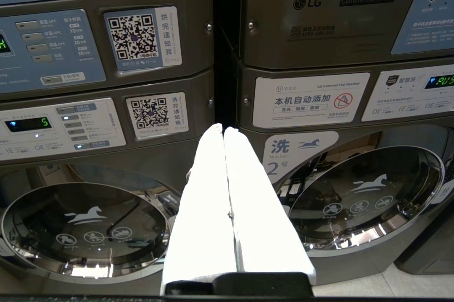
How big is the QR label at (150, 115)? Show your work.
Real size ≈ 10.0 cm
Endpoints: (131, 118), (186, 111)
Size in pixels = √((186 - 131)² + (118 - 111)²) = 55 px
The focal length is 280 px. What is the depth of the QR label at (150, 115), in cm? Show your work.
Depth = focal length × real size / size in pixels = 280 × 10.0 / 55 = 50.9 cm
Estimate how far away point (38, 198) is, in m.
0.636
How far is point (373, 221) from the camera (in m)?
0.855
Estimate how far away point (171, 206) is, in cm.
69.4
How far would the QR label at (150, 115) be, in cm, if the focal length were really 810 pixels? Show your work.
Depth = focal length × real size / size in pixels = 810 × 10.0 / 55 = 147.3 cm
